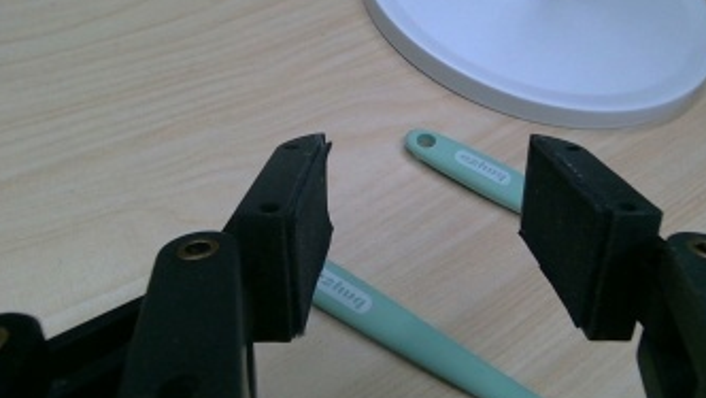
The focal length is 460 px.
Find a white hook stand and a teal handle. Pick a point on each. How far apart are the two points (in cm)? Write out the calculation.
White hook stand: pixel (581, 50), depth ≈ 23.9 cm
Teal handle: pixel (464, 164), depth ≈ 18.9 cm
Difference in the image plane ≈ 9.1 cm
Depth difference = 23.9 - 18.9 = 5.0 cm
Distance = √(difference in the image plane² + depth difference²) = √(9.1² + 5.0²) = 10.4 cm
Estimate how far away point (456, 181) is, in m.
0.194
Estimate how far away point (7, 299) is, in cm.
14.5
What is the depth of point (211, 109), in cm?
19.9
